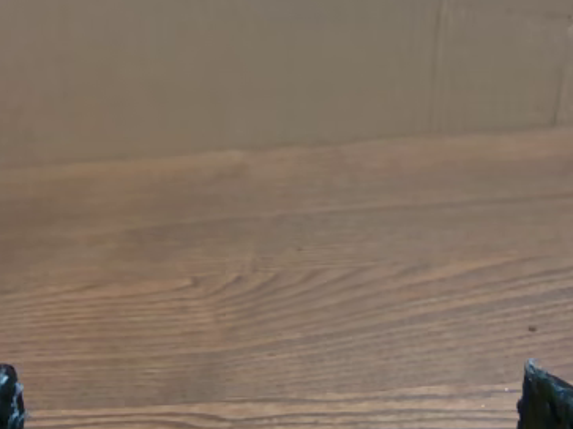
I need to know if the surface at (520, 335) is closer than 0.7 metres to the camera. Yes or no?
Yes.
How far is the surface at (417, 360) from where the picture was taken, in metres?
Around 0.314 metres.
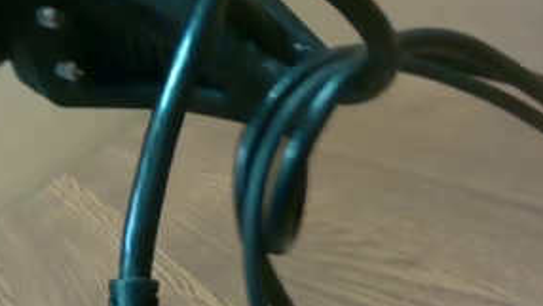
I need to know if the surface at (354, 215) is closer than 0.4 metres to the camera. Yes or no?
No.
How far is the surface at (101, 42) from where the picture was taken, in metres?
Around 0.153 metres.
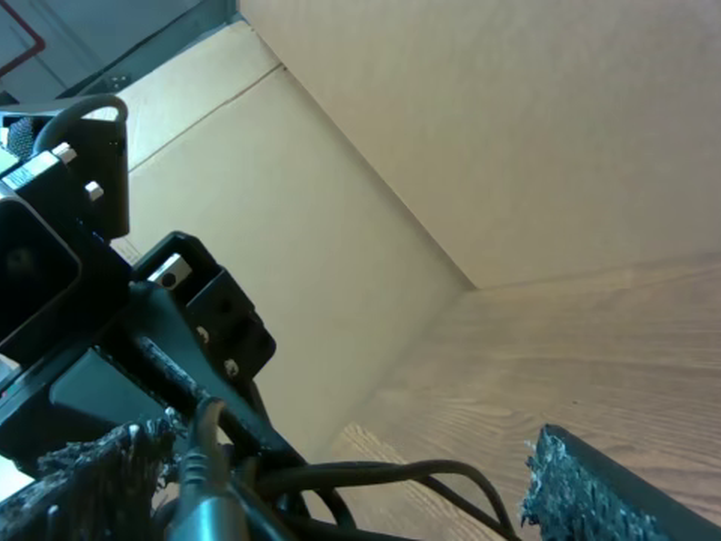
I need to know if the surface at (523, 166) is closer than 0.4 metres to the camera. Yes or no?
No.
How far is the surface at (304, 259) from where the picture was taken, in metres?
Around 1.016 metres.
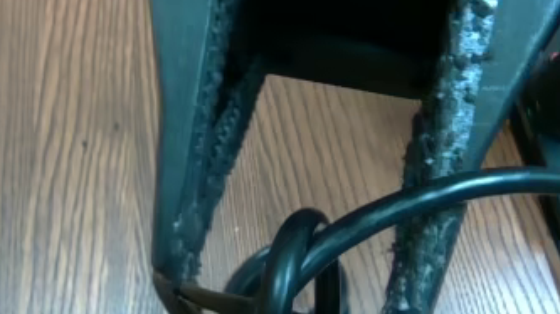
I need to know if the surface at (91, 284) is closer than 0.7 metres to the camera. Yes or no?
Yes.
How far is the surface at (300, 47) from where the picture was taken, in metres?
Around 0.152 metres.
